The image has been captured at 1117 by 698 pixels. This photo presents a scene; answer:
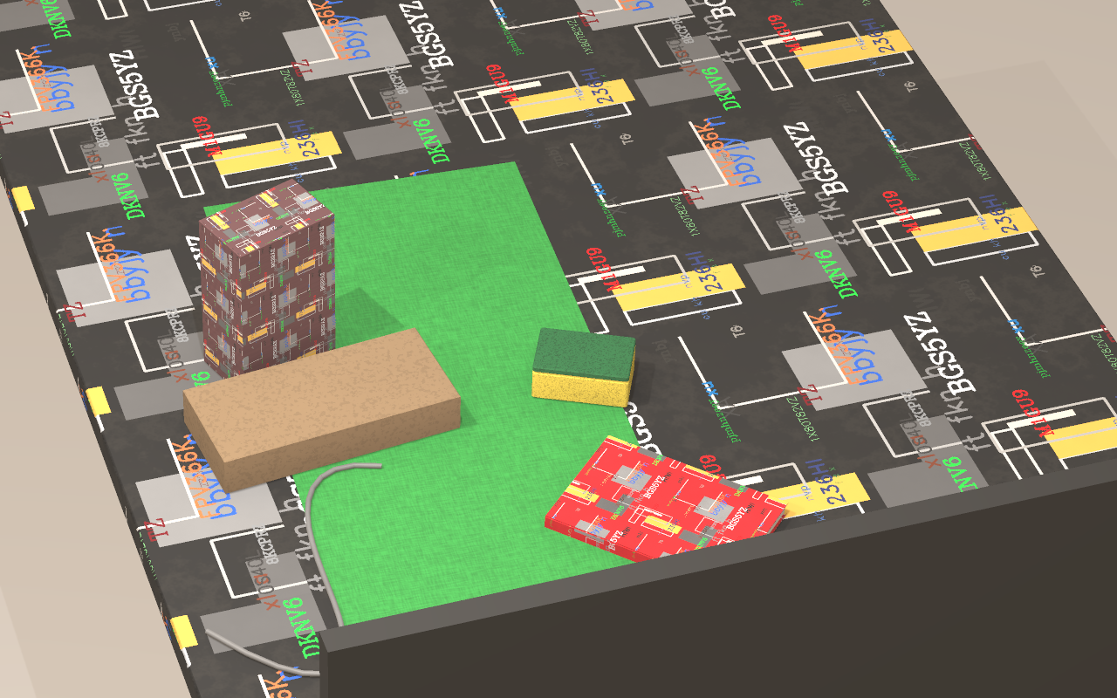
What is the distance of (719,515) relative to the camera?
3.122m

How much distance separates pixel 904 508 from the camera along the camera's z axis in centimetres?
248.0

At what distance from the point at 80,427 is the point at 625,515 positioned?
1.257 meters

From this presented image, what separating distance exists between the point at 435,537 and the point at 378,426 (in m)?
0.122

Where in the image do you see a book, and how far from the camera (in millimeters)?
[657,505], 3128 millimeters

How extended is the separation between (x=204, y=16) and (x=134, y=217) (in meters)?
0.326

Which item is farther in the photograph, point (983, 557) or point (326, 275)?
point (326, 275)

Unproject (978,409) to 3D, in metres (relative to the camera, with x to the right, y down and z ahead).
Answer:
(0.372, 0.054, 3.255)

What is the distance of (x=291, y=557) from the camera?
121.42 inches

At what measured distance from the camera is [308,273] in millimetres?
3197

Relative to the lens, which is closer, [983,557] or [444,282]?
[983,557]

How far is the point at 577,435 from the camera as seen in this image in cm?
321.0

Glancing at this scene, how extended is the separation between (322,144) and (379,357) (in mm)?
361

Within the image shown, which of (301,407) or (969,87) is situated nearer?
(301,407)

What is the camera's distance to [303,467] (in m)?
3.159

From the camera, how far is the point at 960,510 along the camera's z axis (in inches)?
97.63

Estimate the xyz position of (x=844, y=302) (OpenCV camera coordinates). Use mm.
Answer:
(262, -43, 3362)

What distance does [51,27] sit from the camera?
364.3 centimetres
